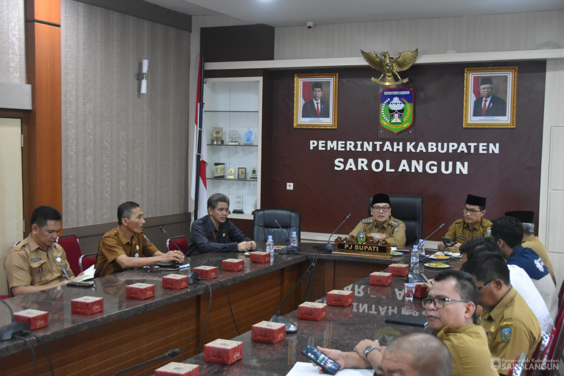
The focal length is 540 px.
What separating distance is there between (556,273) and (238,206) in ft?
11.3

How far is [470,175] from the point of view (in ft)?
18.6

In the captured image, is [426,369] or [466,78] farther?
[466,78]

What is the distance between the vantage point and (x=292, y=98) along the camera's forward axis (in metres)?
6.32

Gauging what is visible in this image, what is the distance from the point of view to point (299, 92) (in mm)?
6238

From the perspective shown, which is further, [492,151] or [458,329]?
[492,151]

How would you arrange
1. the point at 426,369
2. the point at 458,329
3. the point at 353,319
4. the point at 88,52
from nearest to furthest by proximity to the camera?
the point at 426,369
the point at 458,329
the point at 353,319
the point at 88,52

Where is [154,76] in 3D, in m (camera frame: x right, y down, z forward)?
(-1.42, -1.24, 5.99)

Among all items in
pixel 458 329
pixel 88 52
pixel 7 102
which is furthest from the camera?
pixel 88 52

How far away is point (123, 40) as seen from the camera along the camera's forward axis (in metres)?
5.55

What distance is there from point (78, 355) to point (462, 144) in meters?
4.48

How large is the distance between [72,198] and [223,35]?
8.62ft

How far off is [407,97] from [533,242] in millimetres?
2335

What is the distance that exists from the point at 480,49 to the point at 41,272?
179 inches

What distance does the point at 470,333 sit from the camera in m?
1.90

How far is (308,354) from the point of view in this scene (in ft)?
6.30

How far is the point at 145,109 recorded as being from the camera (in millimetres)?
5898

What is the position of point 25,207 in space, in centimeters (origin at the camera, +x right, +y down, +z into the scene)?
(-218, 17, 458)

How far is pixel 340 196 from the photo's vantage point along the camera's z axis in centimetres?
616

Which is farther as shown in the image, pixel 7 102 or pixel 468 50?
pixel 468 50

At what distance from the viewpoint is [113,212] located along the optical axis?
5480mm

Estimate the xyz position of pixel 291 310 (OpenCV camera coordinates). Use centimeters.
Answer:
(7, 95, 419)

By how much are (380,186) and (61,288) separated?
3890mm
